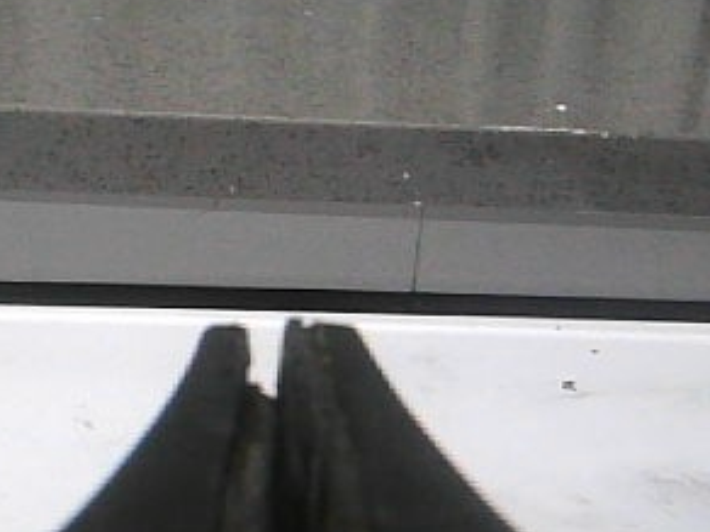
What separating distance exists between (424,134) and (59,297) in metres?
0.185

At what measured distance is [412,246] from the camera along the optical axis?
561 millimetres

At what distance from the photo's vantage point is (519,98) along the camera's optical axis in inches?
22.53

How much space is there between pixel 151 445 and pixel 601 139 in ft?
1.513

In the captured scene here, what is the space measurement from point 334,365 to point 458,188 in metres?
0.437

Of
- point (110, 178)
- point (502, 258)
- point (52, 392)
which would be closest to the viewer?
point (52, 392)

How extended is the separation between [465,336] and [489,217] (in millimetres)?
56

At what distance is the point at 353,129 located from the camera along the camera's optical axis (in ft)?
1.713

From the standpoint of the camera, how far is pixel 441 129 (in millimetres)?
526

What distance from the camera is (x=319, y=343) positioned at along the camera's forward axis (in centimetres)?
11.5

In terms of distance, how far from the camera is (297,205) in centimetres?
53.9

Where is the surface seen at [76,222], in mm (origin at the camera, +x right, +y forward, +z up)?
(-126, 534, 20)

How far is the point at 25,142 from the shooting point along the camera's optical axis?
0.511 meters

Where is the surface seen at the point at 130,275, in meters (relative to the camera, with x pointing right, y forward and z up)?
(-0.105, 0.553, -0.005)

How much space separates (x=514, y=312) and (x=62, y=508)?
0.818 feet

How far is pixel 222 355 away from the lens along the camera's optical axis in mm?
117

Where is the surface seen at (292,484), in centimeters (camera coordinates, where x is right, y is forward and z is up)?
(-0.5, 10.6, -1.9)

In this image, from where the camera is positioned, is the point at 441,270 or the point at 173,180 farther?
the point at 441,270

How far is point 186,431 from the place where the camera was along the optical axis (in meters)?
0.100

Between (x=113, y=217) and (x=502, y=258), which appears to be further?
(x=502, y=258)

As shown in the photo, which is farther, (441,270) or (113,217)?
(441,270)

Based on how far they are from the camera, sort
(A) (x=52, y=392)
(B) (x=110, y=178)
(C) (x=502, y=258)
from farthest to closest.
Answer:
(C) (x=502, y=258), (B) (x=110, y=178), (A) (x=52, y=392)
